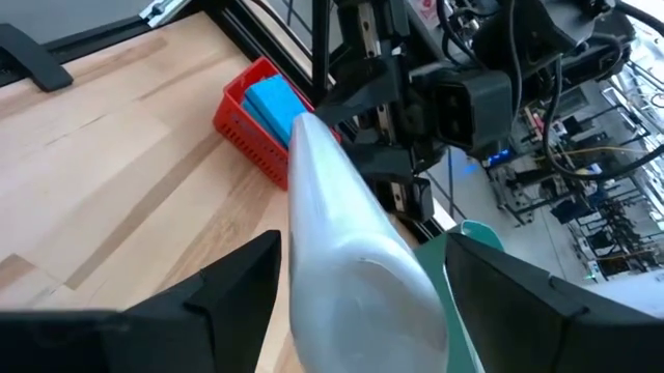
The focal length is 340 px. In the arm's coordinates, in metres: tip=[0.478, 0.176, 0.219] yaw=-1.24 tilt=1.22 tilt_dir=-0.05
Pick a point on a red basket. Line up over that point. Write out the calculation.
Red basket: pixel (236, 124)
Going straight down, the gripper lands at: (116, 365)
Offset right in the image ≈ 0.020 m
Offset up in the image ≈ 0.243 m
Image right, in the arm's axes = (cos(yaw), sin(yaw)) = (cos(-1.24), sin(-1.24)) = (0.325, -0.946)
Image up, in the arm's axes = (-sin(yaw), cos(yaw)) = (0.946, 0.325)
Move = offset right × image right + offset up × image up = 0.020 × (0.325, -0.946) + 0.243 × (0.946, 0.325) = (0.236, 0.060) m
Goal = tip + move = (0.478, 0.176) + (0.236, 0.060) = (0.714, 0.236) m
Distance to move = √(0.236² + 0.060²) = 0.244 m
Already lined up (within 0.02 m)? 0.244 ≥ 0.02, so no
